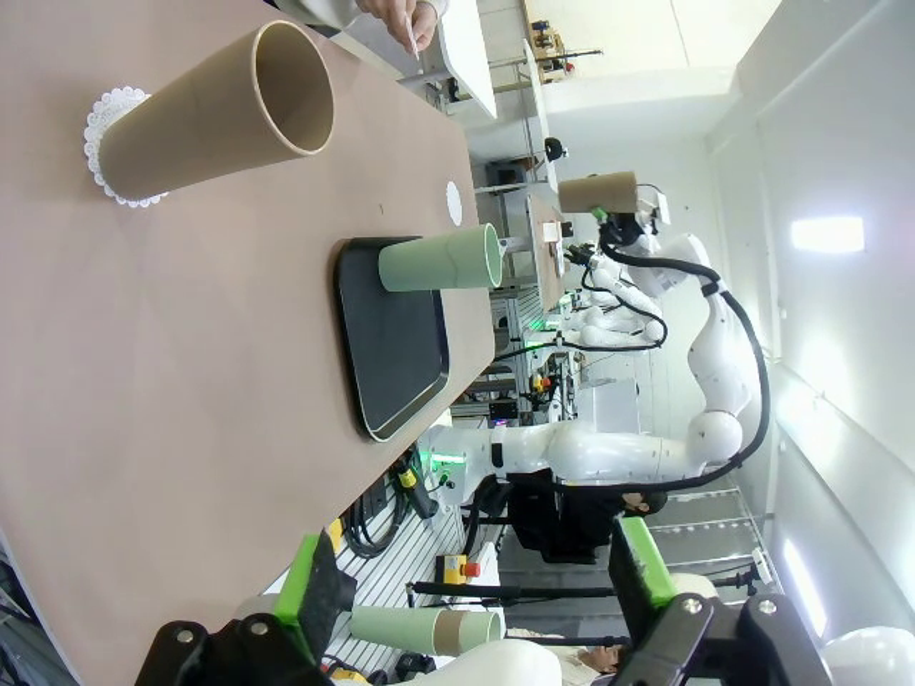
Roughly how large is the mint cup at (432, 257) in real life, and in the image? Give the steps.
Physical size ≈ 16.9 cm
Edge pixels: (379, 260), (500, 255)
Size in pixels = √((500 - 379)² + (260 - 255)²) = 121 px
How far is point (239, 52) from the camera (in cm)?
22.7
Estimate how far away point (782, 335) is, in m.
3.67
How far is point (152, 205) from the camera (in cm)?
33.8
